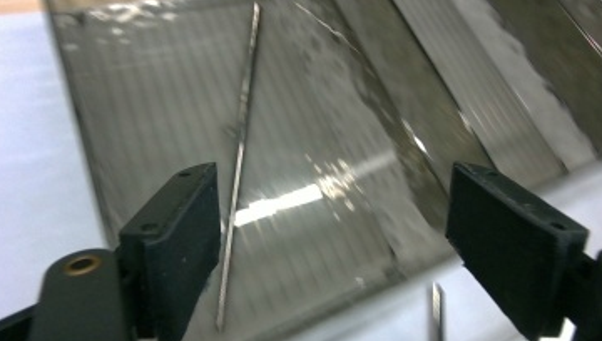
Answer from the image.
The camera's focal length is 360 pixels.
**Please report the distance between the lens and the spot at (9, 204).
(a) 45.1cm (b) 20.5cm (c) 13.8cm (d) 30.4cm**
(b) 20.5cm

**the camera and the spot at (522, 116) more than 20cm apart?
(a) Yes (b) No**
(a) Yes

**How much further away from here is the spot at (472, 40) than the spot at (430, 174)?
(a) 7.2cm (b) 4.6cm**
(a) 7.2cm

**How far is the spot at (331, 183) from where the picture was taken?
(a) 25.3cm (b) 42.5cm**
(a) 25.3cm

